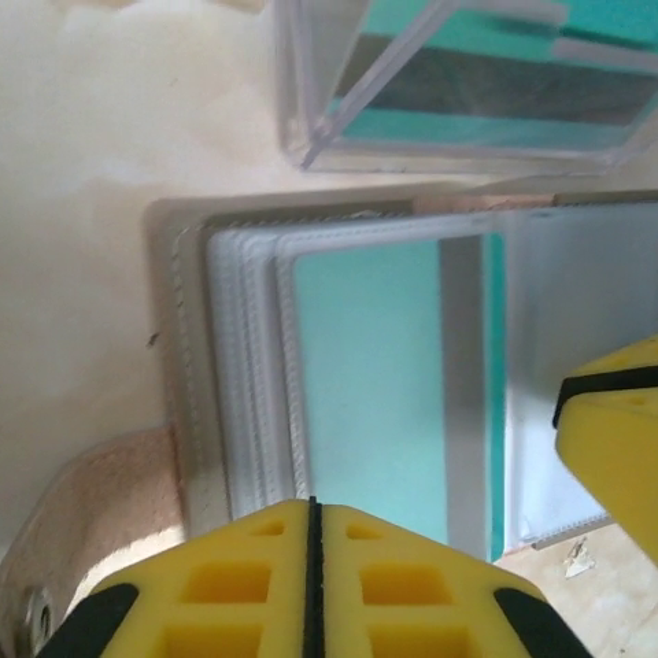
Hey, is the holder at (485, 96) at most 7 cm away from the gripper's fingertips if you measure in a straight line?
no
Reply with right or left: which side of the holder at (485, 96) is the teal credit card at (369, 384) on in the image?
left
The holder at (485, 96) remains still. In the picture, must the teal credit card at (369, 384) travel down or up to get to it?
up
